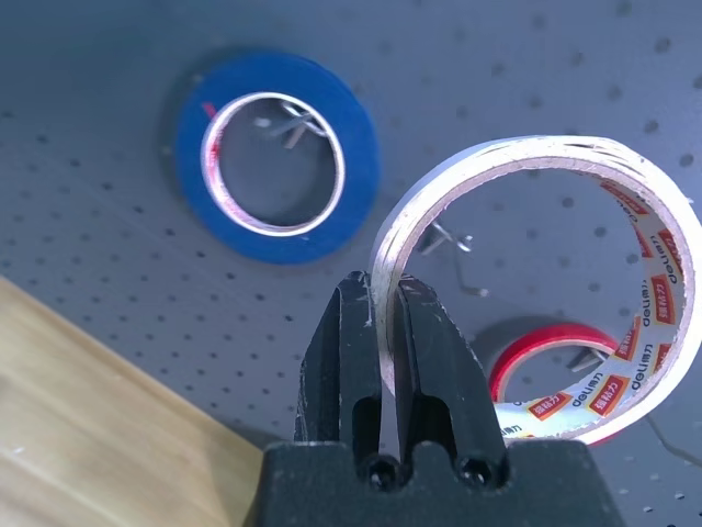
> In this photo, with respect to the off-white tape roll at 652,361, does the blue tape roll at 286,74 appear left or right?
left
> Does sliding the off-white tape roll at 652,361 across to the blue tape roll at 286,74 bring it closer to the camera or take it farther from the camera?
farther
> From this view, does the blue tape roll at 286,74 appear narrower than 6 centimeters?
nope
